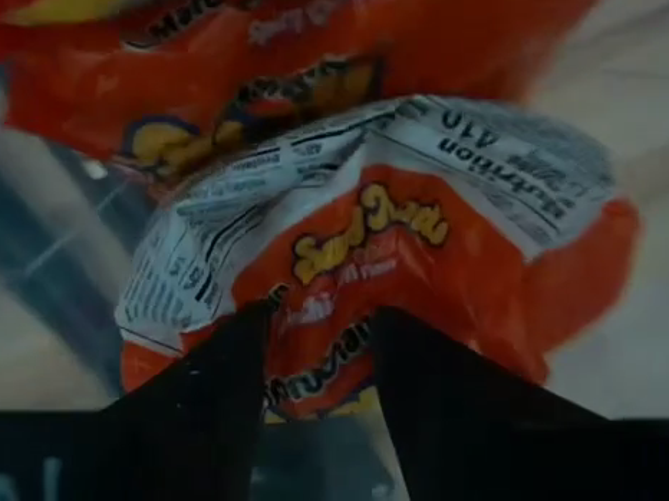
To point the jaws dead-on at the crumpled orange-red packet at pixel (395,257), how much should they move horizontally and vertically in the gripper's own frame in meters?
0.017 meters right, 0.015 meters up
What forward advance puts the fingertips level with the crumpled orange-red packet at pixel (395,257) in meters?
0.007 meters
